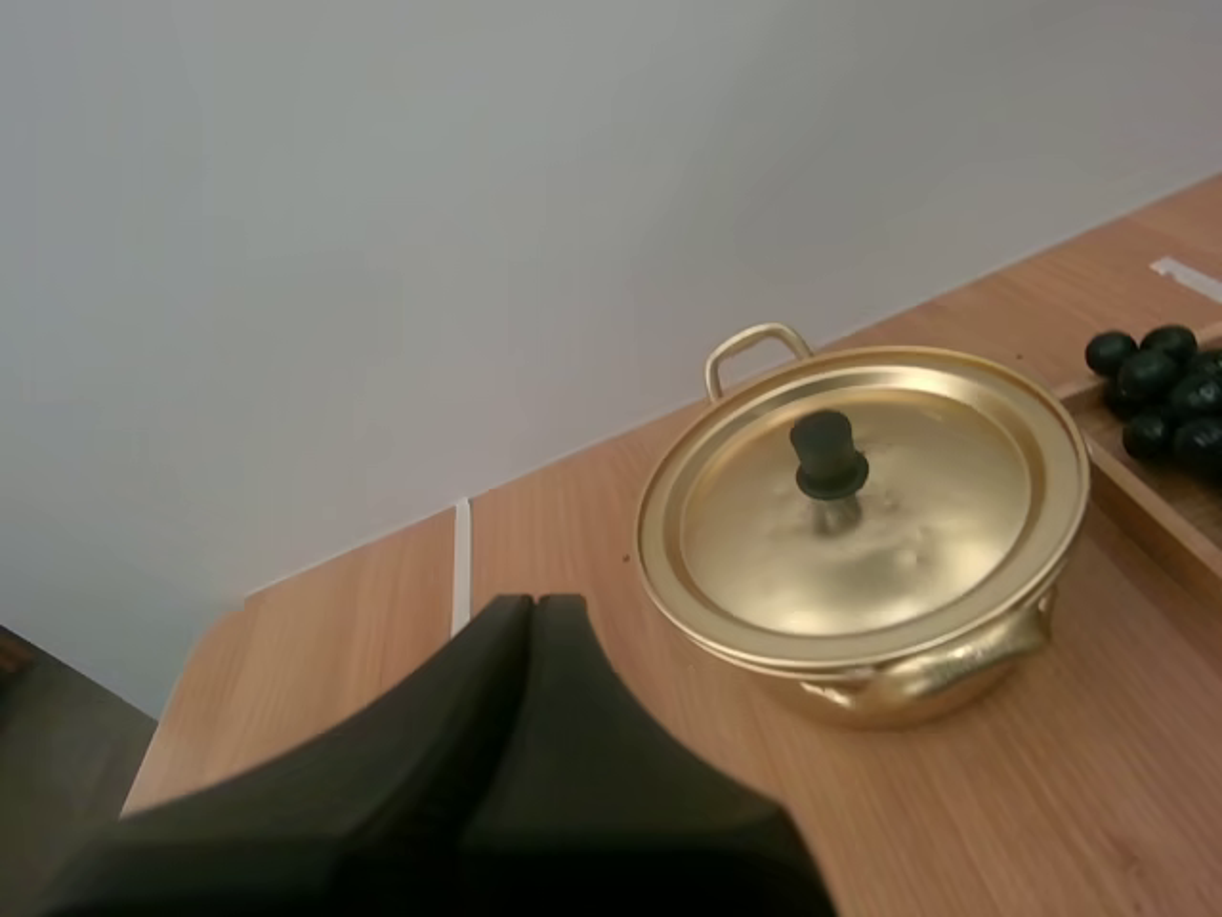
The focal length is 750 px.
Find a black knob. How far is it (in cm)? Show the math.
Location: (833, 469)
Opposite edges: (807, 417), (843, 497)
Apparent span = sqrt((843 - 807)**2 + (497 - 417)**2) = 88 px
Actual span ~ 3.3 cm
Distance = focal length * actual span / apparent span = 750 * 3.3 / 88 = 28.1 cm
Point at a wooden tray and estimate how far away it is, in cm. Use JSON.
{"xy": [1165, 507], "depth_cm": 28.2}
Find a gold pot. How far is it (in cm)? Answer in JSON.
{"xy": [860, 526], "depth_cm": 26.9}
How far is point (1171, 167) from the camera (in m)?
0.454
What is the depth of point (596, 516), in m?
0.455
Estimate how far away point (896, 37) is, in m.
0.388
